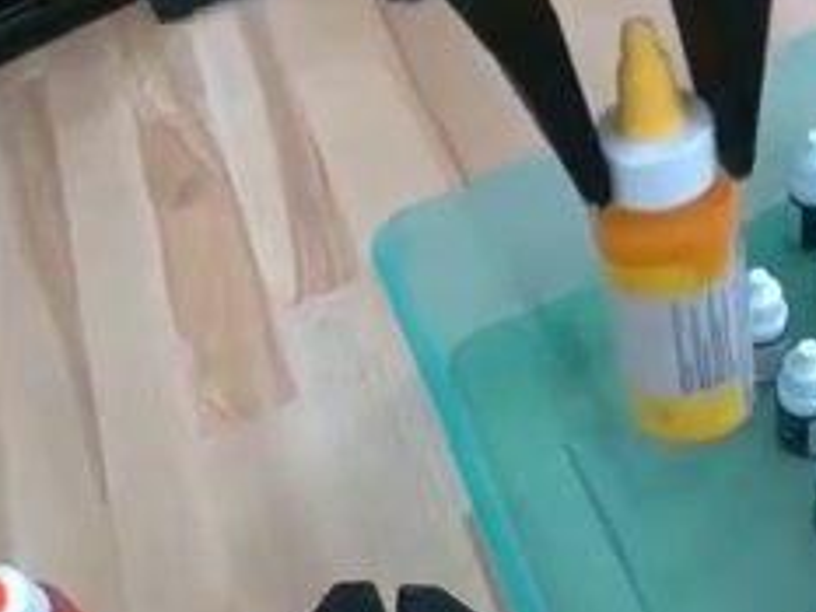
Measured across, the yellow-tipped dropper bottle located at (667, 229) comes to 1.3 in.
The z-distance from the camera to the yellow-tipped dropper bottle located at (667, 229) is 10.3 in.
